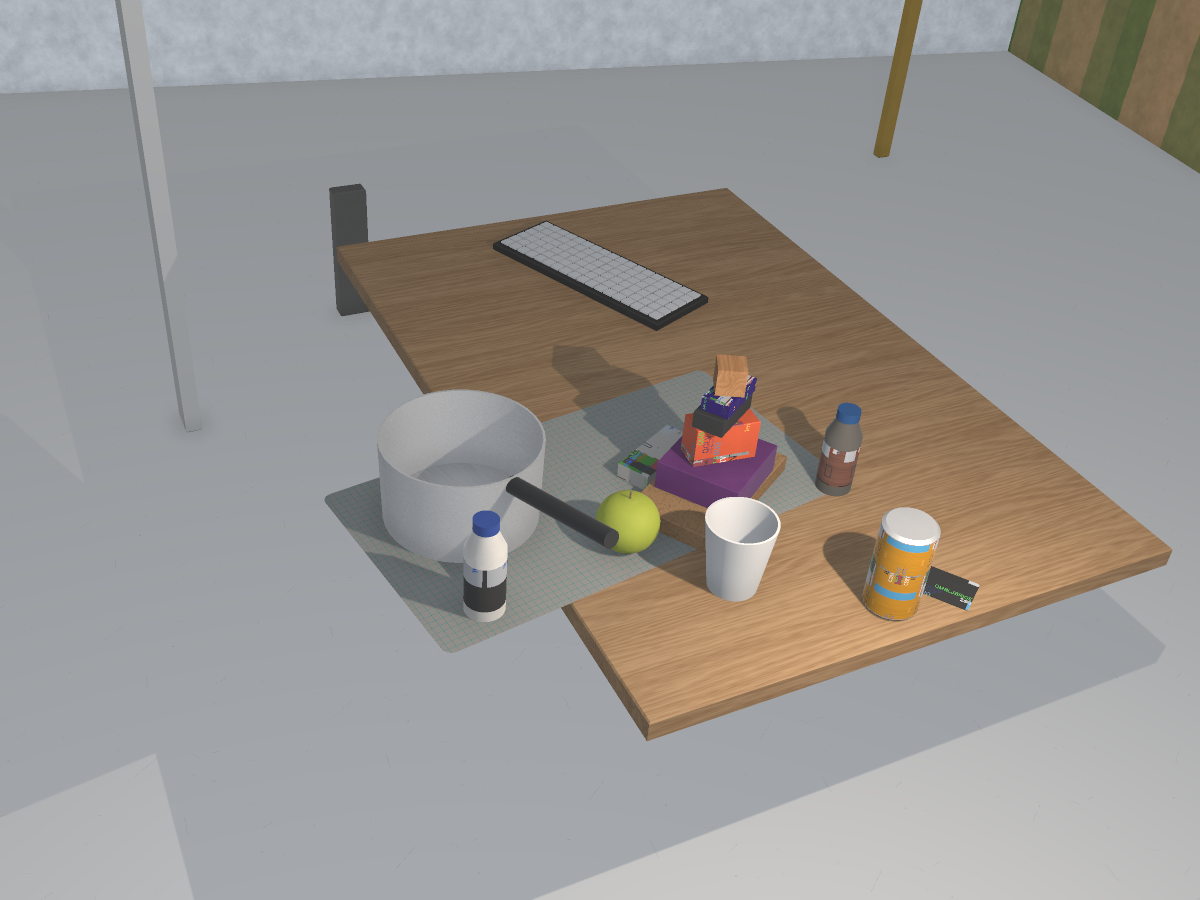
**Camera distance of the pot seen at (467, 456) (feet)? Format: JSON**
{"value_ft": 5.4}

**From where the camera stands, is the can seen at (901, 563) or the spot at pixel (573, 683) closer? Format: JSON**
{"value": "can seen at (901, 563)"}

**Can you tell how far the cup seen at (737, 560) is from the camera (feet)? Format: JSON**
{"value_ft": 4.7}

